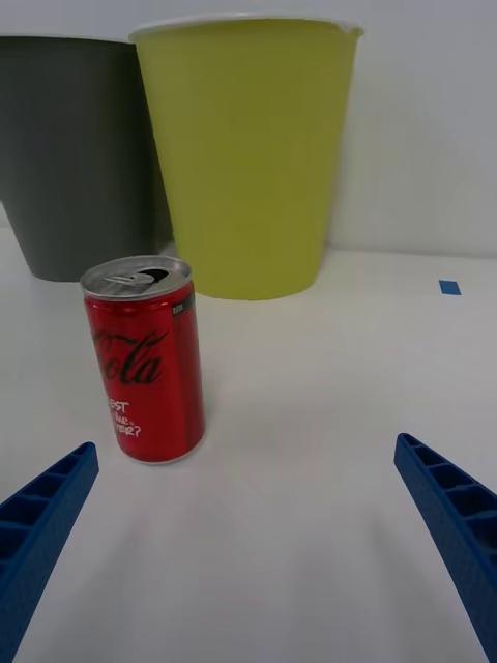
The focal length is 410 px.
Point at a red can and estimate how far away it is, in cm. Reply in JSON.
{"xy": [144, 325], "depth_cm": 17.8}
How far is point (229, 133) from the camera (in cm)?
32.2
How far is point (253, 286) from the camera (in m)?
0.402
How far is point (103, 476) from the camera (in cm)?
21.9
